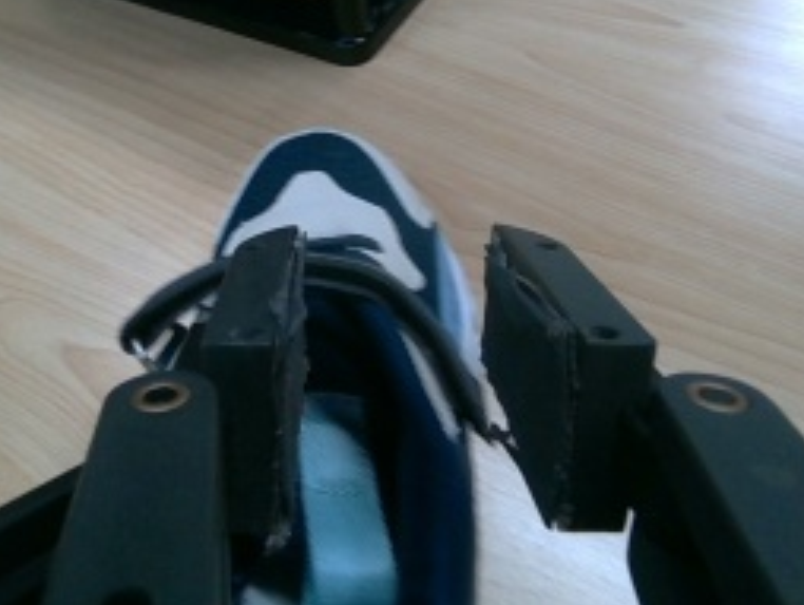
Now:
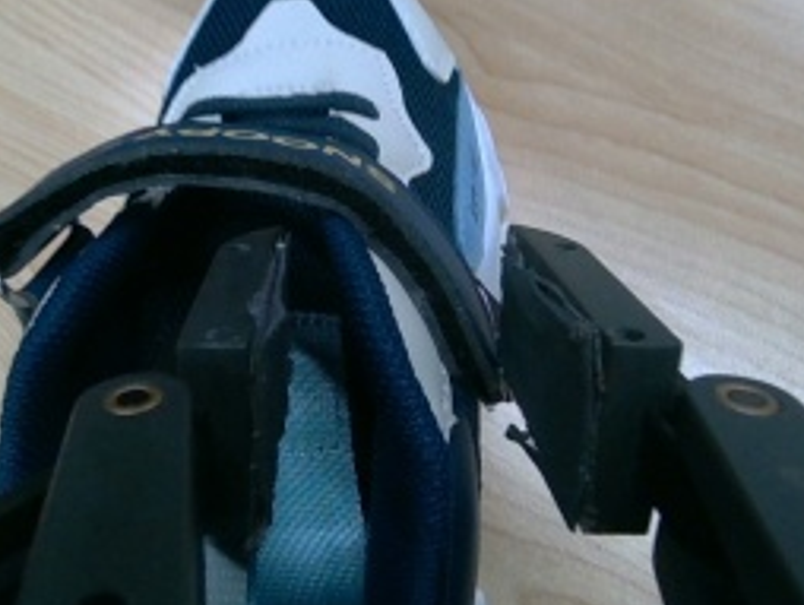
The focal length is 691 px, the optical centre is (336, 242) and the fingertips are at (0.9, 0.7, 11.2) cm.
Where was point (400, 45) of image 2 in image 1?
[393, 204]
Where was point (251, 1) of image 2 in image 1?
[280, 174]
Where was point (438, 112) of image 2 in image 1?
[424, 248]
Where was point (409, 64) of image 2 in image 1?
[401, 216]
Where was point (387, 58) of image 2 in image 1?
[385, 212]
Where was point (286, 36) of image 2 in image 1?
[309, 198]
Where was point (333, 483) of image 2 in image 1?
[365, 522]
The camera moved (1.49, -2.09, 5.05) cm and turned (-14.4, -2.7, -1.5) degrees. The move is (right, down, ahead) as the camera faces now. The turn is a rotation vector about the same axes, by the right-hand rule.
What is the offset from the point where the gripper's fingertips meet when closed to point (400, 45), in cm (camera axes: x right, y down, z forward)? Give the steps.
Same point in image 1: (393, 204)
Lens distortion: small
Corrected for the turn = (393, 204) rotated by (14.4, 2.7, 1.5) degrees = (433, 25)
Shift in x = 433 - 400 = 33 px
Pixels from centre = 433 - 336 = 97 px
Depth = (focal length · move right - pixels from centre · move ahead) / shift = (691 · 1.49 - 97 · 5.05) / 33 = (1029.59 - 489.85) / 33 = 539.74 / 33 = 16.4 cm
Right of the camera = (x - centre x) · depth / focal length = (400 - 336) · 16.4 / 691 = 1.5 cm
Down from the camera = (y - centre y) · depth / focal length = (45 - 242) · 16.4 / 691 = -4.7 cm
Offset = (right, down, depth) - fingertips = (1.5, -4.7, 16.4) - (0.9, 0.7, 11.2) = (0.6, -5.4, 5.2) cm
Between the fingers? no
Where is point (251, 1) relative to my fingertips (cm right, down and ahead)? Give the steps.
Same point in image 1: (280, 174)
Lens distortion: small
Corrected for the turn = (280, 174) rotated by (14.4, 2.7, 1.5) degrees = (315, -10)
Shift in x = 315 - 251 = 64 px
Pixels from centre = 315 - 336 = -21 px
Depth = (focal length · move right - pixels from centre · move ahead) / shift = (691 · 1.49 - (-21) · 5.05) / 64 = (1029.59 - (-106.05)) / 64 = 1135.64 / 64 = 17.7 cm
Right of the camera = (x - centre x) · depth / focal length = (251 - 336) · 17.7 / 691 = -2.2 cm
Down from the camera = (y - centre y) · depth / focal length = (1 - 242) · 17.7 / 691 = -6.2 cm
Offset = (right, down, depth) - fingertips = (-2.2, -6.2, 17.7) - (0.9, 0.7, 11.2) = (-3.1, -6.9, 6.5) cm
Between the fingers? no
